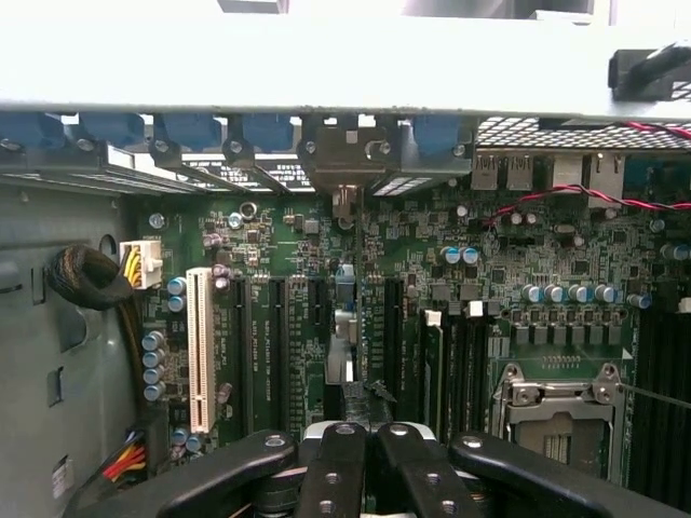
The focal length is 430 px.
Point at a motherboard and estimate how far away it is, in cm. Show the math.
Location: (488, 317)
Endpoints: (145, 299), (637, 324)
Size in pixels = √((637 - 145)² + (324 - 299)²) = 493 px
Actual size ≈ 27.1 cm
Distance from the camera = focal length × actual size / size in pixels = 430 × 27.1 / 493 = 23.6 cm
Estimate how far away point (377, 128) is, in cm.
11.4
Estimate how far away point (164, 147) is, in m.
0.11
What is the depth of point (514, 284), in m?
0.23
